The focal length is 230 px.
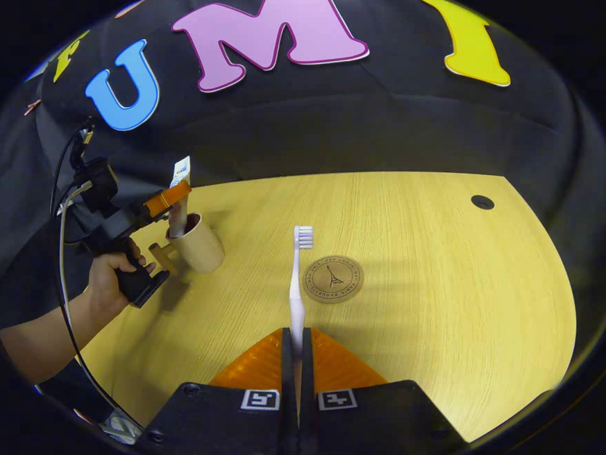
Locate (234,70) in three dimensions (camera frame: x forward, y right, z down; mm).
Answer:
(340, -133, -376)

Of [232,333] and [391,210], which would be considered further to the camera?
[391,210]

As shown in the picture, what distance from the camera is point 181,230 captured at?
0.332m

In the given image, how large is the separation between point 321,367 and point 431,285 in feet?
0.775

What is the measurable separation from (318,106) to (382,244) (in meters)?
0.339

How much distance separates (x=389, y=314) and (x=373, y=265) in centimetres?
9.1

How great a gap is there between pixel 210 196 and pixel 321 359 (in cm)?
64.5

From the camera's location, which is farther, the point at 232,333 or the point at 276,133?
the point at 276,133

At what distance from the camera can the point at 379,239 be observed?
352mm

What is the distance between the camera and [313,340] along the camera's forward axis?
0.118 m

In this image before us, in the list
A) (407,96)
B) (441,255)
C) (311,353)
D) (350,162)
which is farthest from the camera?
(350,162)

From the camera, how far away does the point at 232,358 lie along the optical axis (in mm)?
227

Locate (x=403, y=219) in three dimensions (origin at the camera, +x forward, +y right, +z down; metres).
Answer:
(0.377, 0.183, -0.018)

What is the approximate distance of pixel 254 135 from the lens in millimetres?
499

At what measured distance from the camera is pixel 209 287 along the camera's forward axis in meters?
0.341

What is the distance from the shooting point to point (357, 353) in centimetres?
21.0

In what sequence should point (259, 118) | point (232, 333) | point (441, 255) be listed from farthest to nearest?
point (259, 118) > point (441, 255) > point (232, 333)

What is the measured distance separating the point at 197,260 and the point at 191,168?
420 millimetres

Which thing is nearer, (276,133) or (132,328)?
(132,328)

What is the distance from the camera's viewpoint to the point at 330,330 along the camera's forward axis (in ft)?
0.797

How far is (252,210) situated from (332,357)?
1.496ft

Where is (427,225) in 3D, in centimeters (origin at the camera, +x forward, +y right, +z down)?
(35.1, 21.9, -0.6)

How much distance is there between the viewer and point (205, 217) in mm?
545
